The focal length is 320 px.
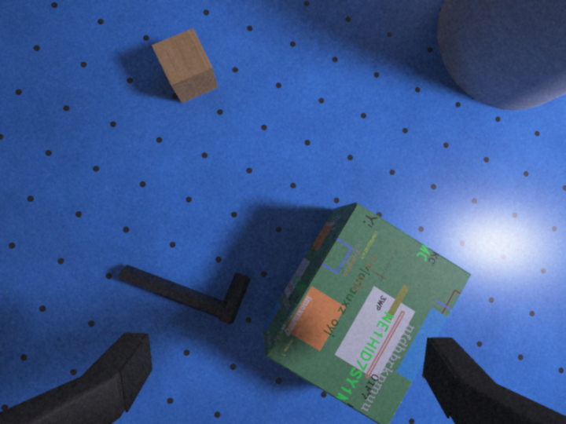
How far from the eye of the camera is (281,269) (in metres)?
0.173

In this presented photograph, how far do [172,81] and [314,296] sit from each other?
0.120 metres

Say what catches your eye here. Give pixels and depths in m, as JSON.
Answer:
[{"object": "hex key", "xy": [189, 294], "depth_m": 0.161}, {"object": "box", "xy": [362, 311], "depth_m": 0.132}, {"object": "block", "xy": [185, 65], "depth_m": 0.154}]

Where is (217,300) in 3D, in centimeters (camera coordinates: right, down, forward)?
(-3.4, 4.6, 16.5)

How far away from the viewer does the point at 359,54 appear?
183 millimetres

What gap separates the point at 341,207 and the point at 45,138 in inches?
6.29

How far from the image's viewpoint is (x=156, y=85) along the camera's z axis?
174mm

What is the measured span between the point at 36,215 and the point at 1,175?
0.028 m

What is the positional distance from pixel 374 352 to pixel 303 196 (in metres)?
0.085

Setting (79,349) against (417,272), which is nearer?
(417,272)

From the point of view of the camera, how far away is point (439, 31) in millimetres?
185

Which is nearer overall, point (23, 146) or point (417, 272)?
point (417, 272)

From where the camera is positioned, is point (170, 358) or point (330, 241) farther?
point (170, 358)

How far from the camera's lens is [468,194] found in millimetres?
184

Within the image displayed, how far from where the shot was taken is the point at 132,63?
0.173 metres

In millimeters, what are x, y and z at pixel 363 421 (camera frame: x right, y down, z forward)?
(44, 114, 172)

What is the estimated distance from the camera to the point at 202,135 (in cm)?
17.4

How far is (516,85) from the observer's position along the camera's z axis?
16.4 cm
